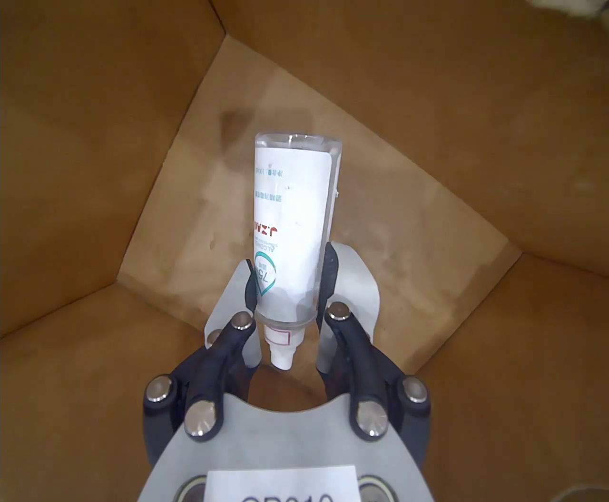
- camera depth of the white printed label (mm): 93
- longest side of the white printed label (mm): 77
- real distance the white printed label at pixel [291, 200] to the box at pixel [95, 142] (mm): 108
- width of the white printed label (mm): 32
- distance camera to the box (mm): 110
